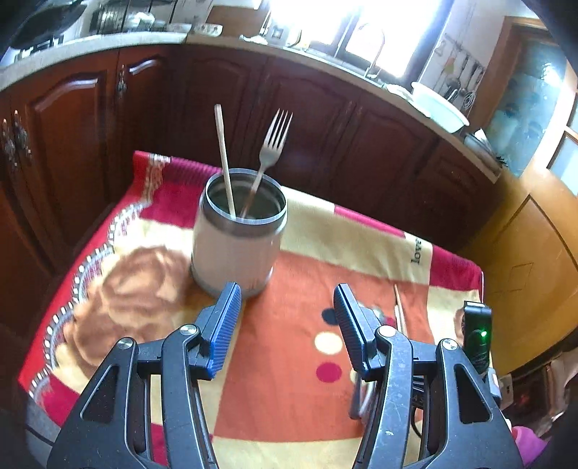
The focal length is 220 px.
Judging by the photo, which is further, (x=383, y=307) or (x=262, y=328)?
(x=383, y=307)

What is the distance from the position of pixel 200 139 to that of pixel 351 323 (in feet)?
3.672

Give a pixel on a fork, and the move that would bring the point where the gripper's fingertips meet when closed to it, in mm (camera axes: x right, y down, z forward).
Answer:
[271, 152], offset (-16, -128, 102)

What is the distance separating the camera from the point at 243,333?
238 mm

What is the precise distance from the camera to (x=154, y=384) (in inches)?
6.37

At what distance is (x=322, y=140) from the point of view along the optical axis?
2.991 feet

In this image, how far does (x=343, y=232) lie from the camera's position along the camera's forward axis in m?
0.362

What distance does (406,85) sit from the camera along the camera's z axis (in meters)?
1.078

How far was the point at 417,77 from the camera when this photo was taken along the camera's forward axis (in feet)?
3.310

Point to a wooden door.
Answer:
[535,271]

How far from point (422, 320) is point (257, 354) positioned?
0.988 ft

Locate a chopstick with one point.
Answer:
(224, 155)

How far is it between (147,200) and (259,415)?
353 millimetres

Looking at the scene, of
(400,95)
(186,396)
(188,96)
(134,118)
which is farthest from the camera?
(188,96)

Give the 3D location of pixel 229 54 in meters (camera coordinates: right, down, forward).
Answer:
(-0.231, -0.751, 0.670)

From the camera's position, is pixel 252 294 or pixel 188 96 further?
pixel 188 96

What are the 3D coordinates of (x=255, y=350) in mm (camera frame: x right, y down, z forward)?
(-34, 130, 228)

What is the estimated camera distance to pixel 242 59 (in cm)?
68.6

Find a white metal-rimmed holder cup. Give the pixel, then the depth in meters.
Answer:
(237,249), 0.198 meters

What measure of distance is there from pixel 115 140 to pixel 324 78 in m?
0.833

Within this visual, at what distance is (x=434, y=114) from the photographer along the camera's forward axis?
77.6 centimetres
